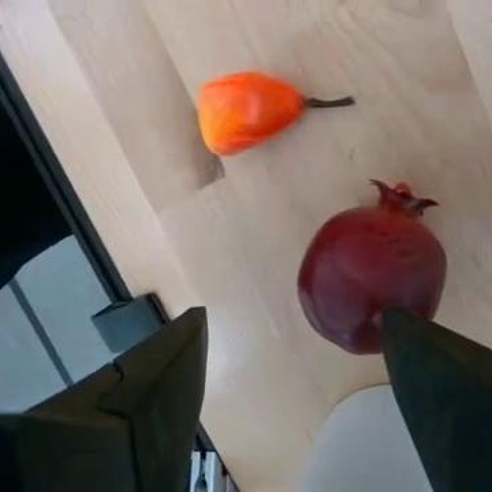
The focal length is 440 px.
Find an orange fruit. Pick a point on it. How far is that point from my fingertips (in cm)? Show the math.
Where the fingertips would meet: pixel (293, 323), depth ≈ 10.9 cm
Orange fruit: pixel (238, 111), depth ≈ 13.7 cm
Ahead = object depth − fingertip depth = 13.7 − 10.9 = 2.8 cm
Right of the fingertips ≈ -1.4 cm
Down from the fingertips ≈ -6.1 cm
Straight-line distance = √(ahead² + right² + down²) = √(2.8² + (-1.4)² + (-6.1)²) = 6.9 cm
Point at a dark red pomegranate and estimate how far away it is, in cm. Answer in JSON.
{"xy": [372, 275], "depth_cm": 12.1}
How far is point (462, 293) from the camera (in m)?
0.15
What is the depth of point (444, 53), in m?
0.12
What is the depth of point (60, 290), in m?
1.51
